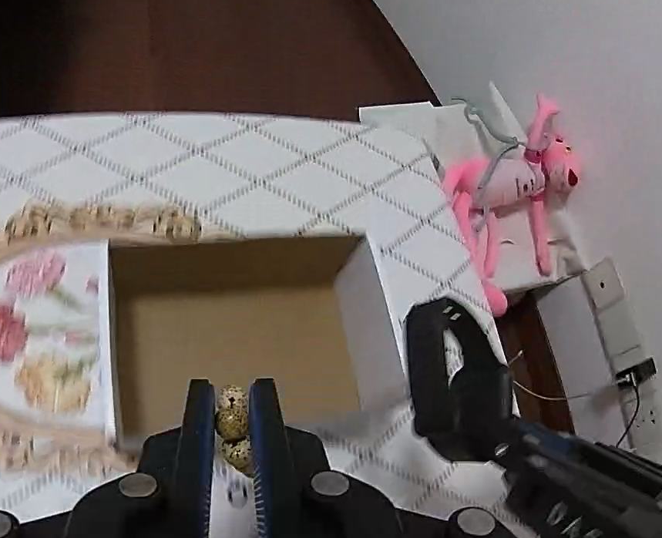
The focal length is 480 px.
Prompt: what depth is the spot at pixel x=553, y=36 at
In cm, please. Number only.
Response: 80.2

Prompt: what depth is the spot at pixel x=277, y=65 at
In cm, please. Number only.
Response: 120.9

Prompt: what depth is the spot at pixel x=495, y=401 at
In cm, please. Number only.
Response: 18.3

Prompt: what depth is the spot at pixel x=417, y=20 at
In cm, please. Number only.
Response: 122.8

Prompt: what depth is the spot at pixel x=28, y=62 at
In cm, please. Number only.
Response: 94.1

